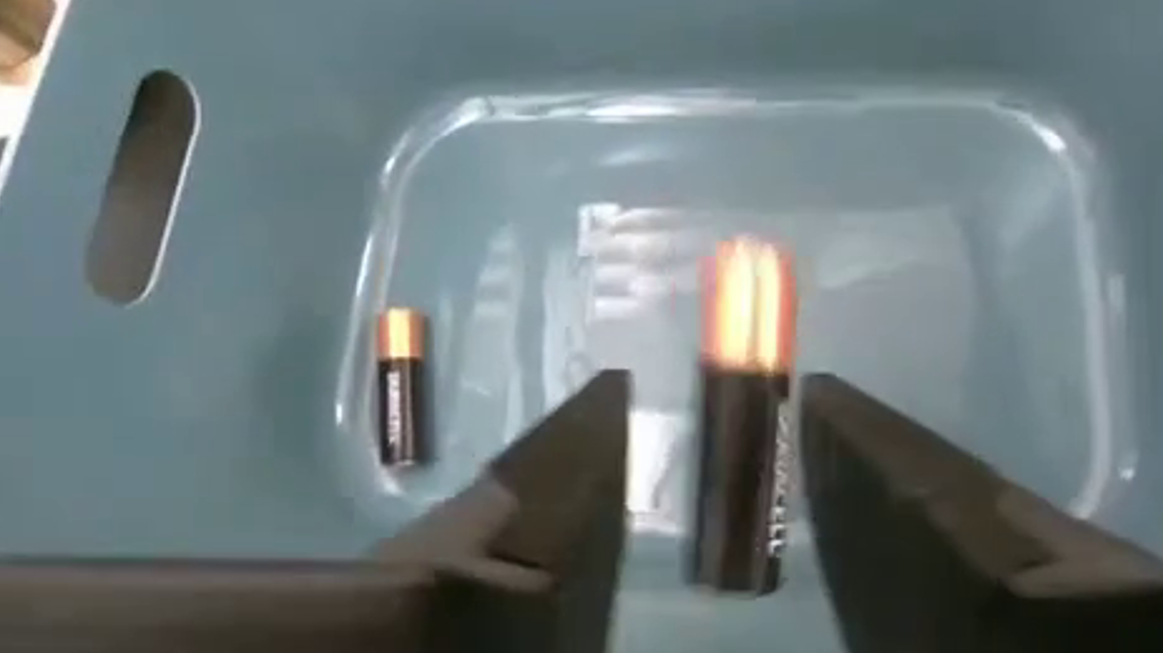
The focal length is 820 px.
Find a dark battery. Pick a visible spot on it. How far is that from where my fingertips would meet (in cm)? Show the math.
Where the fingertips would meet: at (718, 416), depth ~ 11.0 cm
Dark battery: at (398, 383), depth ~ 25.5 cm
Forward = object depth - fingertip depth = 25.5 - 11.0 = 14.5 cm
Right of the fingertips ~ -8.7 cm
Down from the fingertips ~ 1.5 cm
Total distance = sqrt(forward**2 + right**2 + down**2) = sqrt(14.5**2 + (-8.7)**2 + 1.5**2) = 17.0 cm
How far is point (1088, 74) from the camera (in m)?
0.247
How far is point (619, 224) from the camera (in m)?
0.276
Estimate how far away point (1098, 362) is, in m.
0.241
